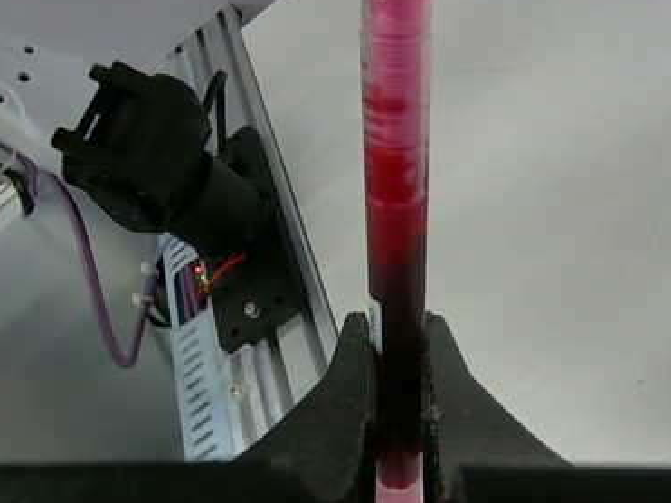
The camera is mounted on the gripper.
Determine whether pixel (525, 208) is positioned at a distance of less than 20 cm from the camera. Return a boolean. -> False
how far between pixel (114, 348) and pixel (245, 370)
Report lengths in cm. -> 14.8 cm
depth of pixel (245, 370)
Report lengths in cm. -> 47.5 cm
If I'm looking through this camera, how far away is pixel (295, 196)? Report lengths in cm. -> 53.2 cm
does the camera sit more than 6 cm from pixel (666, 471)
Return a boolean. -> False
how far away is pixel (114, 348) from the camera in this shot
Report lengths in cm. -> 57.1 cm
